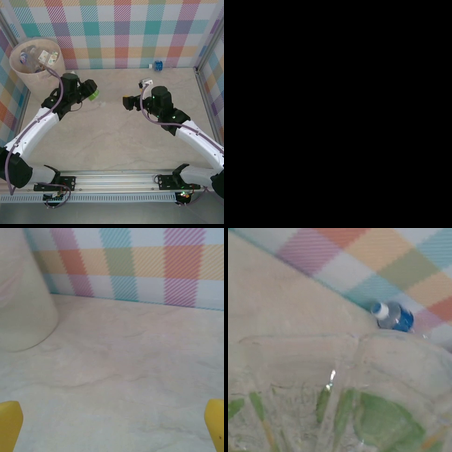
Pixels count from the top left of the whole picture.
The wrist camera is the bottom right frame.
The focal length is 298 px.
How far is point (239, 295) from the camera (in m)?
0.455
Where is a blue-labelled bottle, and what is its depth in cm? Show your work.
Position in the image: (394, 316)
Edges: (371, 312), (413, 318)
Size in the image = √((413 − 371)² + (318 − 312)²) = 42 px
Real size ≈ 9.6 cm
Distance from the camera = focal length × real size ÷ size in the image = 298 × 9.6 ÷ 42 = 68.1 cm
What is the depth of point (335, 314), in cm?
58.8
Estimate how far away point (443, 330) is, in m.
0.752
